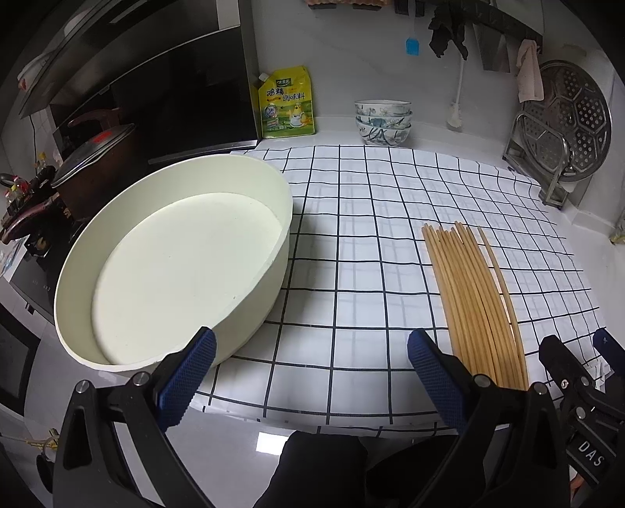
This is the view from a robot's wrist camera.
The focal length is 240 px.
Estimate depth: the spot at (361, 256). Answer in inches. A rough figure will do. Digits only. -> 10
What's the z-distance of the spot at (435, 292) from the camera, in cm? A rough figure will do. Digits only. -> 22
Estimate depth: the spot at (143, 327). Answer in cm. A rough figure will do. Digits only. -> 18
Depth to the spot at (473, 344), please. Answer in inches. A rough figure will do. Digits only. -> 7
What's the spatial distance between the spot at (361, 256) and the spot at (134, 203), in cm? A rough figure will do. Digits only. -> 32
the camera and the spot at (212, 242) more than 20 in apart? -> No.
